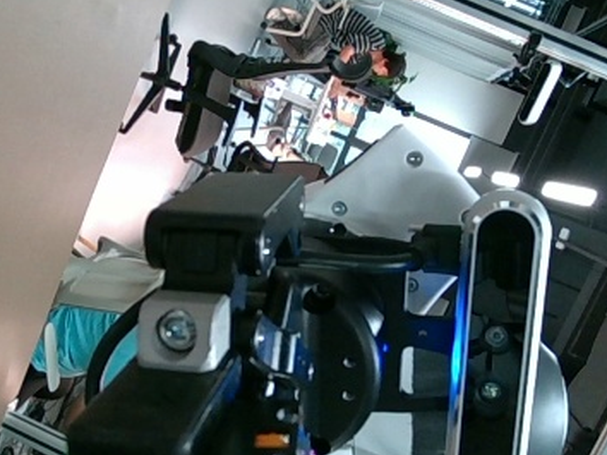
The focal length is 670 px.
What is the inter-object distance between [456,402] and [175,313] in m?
0.117

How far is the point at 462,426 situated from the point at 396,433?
0.092 ft

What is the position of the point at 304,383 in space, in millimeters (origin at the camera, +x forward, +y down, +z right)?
(162, 38, 0)

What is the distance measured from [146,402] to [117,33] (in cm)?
113.9

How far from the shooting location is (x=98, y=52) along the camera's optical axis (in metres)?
1.101

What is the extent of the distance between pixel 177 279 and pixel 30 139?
3.174 feet

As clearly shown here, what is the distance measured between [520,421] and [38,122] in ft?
3.139

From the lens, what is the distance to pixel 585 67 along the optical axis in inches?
47.56

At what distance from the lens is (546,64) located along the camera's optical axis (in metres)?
1.189

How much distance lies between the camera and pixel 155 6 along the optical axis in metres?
1.257

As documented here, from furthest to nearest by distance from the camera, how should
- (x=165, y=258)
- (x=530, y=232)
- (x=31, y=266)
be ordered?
(x=31, y=266)
(x=530, y=232)
(x=165, y=258)

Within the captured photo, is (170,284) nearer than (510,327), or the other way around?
(170,284)

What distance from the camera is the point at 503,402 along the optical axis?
0.674 ft

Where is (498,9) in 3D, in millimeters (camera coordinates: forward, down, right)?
(1184, -381, 339)

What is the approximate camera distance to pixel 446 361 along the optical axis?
219mm

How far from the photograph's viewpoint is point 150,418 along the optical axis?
0.351ft

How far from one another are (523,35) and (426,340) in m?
1.108

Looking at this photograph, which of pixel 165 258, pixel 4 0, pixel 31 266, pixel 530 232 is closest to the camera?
pixel 165 258

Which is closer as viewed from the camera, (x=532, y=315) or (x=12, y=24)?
(x=532, y=315)

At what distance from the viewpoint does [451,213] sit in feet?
0.860

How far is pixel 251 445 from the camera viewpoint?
11.5 cm

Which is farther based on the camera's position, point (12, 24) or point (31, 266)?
point (31, 266)

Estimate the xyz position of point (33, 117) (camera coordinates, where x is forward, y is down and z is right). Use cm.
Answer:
(98.5, -16.6, -40.9)
